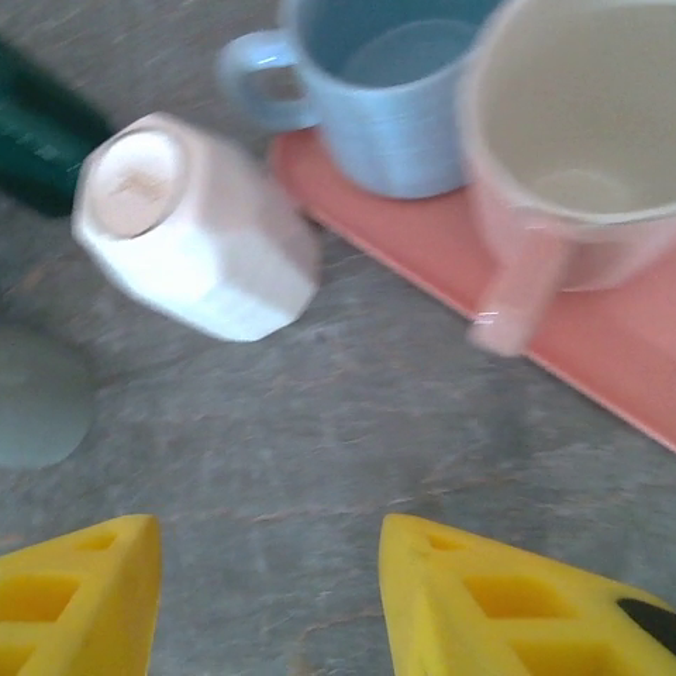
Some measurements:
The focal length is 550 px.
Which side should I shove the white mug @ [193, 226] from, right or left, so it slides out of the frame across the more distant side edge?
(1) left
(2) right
(1) left
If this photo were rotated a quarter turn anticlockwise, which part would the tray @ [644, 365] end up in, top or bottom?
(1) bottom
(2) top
(2) top
